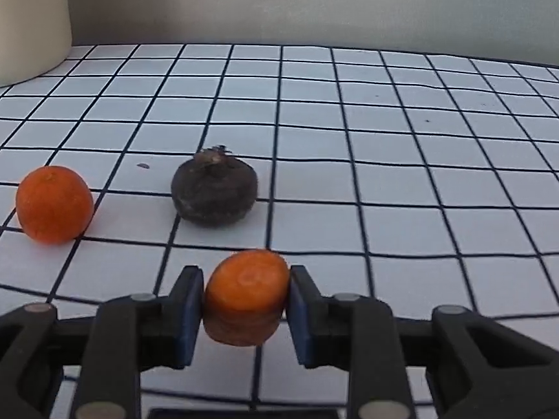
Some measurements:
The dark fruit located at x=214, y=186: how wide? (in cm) 4.3
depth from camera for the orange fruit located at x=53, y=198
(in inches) 8.7
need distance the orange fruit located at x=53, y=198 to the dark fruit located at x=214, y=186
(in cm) 7.9
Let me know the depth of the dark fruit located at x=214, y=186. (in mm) 238
